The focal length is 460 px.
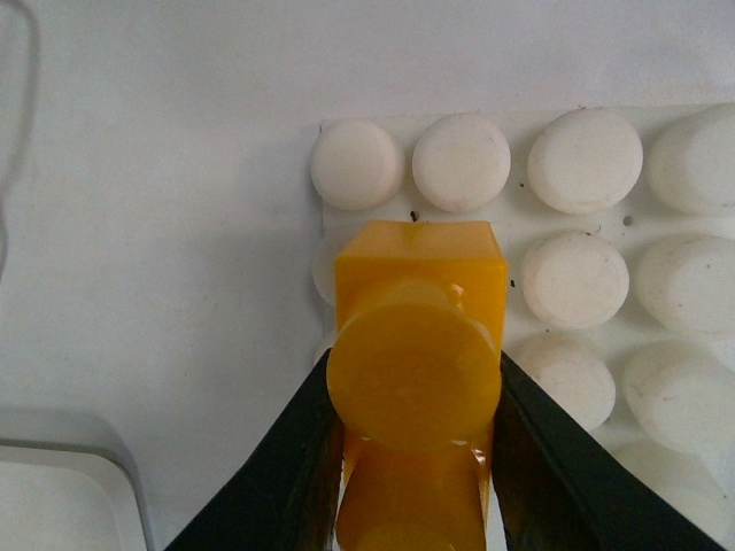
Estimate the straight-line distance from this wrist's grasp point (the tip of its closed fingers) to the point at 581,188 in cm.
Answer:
6.6

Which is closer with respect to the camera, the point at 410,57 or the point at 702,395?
the point at 702,395

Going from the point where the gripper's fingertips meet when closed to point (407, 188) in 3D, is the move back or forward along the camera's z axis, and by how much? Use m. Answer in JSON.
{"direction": "forward", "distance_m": 0.041}

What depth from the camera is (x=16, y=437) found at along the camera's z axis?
238 millimetres

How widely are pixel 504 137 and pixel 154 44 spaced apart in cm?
13.8

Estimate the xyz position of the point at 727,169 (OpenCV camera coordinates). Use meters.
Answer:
(0.089, -0.028, 0.112)

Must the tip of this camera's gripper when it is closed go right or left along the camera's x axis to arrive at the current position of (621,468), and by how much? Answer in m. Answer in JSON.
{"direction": "right", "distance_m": 0.027}

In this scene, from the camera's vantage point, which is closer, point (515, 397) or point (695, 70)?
point (515, 397)

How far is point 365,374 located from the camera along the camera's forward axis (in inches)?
2.82

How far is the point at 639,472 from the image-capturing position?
134mm

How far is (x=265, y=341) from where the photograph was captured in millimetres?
186

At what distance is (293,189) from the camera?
0.556 ft

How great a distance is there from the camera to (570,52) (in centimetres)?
13.7

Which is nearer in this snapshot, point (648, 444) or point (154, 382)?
point (648, 444)

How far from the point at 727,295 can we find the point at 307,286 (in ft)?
0.425

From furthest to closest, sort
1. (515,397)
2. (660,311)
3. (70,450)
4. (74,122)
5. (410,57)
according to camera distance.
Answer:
(70,450)
(74,122)
(410,57)
(660,311)
(515,397)

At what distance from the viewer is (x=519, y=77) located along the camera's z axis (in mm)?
143

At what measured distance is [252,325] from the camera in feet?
0.609

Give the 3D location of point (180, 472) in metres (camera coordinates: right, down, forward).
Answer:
(-0.088, 0.089, 0.214)

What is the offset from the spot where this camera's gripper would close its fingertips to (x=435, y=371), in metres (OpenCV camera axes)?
(0.000, -0.005, -0.032)

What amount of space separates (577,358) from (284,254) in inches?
4.21

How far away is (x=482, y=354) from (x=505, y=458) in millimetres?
28

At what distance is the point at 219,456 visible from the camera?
0.673 ft

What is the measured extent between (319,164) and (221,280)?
0.073 metres

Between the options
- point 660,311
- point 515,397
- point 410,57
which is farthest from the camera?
point 410,57

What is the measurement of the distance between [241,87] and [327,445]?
0.464ft

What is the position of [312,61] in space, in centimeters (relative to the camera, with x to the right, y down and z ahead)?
(-1.9, -7.7, 15.9)
